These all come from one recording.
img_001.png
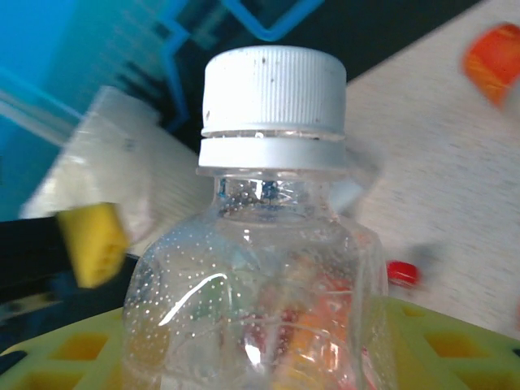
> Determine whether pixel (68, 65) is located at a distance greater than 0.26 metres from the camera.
Yes
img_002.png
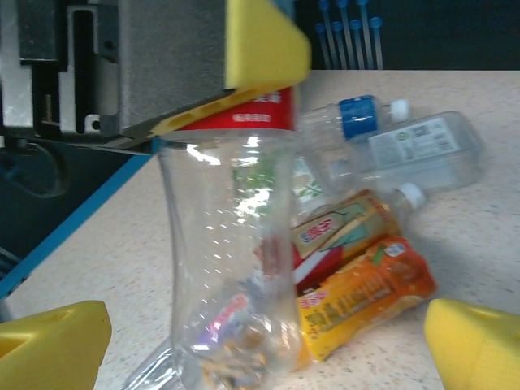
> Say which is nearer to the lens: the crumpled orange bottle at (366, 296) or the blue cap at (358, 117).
I'd say the crumpled orange bottle.
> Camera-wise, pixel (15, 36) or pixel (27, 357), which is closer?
Pretty sure it's pixel (27, 357).
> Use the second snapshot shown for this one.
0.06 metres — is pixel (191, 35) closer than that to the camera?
No
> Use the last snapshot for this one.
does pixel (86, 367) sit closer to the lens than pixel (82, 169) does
Yes
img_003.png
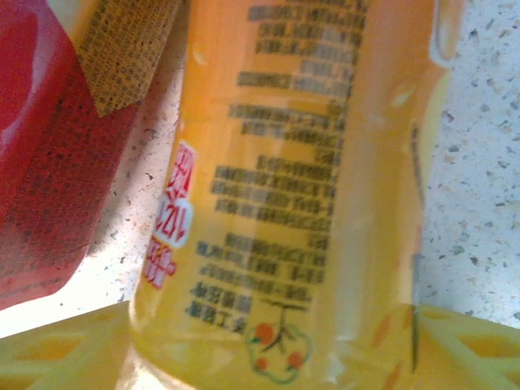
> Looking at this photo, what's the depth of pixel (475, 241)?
Depth: 0.097 metres.
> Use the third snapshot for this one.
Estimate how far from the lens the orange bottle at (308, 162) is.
Roughly 0.054 metres.
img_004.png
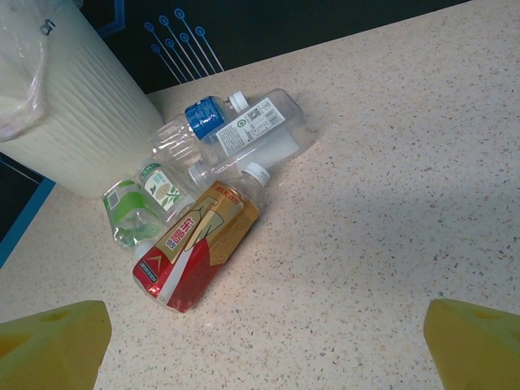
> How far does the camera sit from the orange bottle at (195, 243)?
0.321 metres from the camera.
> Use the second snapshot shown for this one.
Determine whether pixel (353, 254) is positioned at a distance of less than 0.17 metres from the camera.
No
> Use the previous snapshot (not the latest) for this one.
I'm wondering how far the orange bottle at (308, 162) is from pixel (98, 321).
0.063 metres
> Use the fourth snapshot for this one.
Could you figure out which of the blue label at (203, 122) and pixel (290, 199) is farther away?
I think the blue label at (203, 122).
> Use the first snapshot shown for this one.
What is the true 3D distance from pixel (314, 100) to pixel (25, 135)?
Best guess: 0.884 metres.
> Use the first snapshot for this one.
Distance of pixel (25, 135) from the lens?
The depth is 0.737 metres.
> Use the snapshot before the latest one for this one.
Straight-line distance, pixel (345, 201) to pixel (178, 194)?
I'd say 0.031 metres.
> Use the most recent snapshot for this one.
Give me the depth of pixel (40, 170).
The camera is 0.503 metres from pixel (40, 170).
